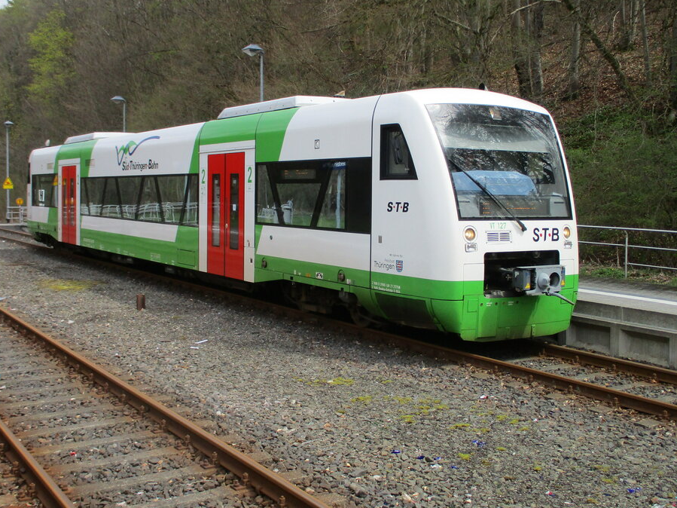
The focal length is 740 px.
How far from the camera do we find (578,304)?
392 inches

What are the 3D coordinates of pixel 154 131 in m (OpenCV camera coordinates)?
(-3.80, -2.53, 15.20)

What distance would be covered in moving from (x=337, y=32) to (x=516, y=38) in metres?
5.38

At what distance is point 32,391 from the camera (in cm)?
767

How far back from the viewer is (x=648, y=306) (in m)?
10.6

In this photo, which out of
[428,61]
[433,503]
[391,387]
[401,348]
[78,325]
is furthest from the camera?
[428,61]

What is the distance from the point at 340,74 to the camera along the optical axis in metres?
23.1

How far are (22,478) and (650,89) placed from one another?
16.5 metres

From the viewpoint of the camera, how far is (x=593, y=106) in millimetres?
21764

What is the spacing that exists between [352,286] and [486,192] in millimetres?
2170

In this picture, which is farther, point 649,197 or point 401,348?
point 649,197

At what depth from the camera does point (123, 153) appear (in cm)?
1661

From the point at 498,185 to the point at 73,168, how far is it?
14309mm

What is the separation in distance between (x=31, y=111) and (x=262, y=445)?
176 ft

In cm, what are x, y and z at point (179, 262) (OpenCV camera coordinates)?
(-302, 16, 1407)

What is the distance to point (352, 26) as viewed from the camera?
1939cm

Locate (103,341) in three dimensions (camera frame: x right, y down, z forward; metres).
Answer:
(-3.16, 1.18, 10.01)

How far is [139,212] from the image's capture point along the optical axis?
15744mm

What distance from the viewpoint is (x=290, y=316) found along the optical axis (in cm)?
1152

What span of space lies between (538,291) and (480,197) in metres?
1.25

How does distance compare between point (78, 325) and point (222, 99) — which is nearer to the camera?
point (78, 325)

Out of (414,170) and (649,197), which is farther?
(649,197)

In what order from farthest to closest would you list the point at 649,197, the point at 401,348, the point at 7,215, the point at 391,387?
the point at 7,215 > the point at 649,197 > the point at 401,348 > the point at 391,387
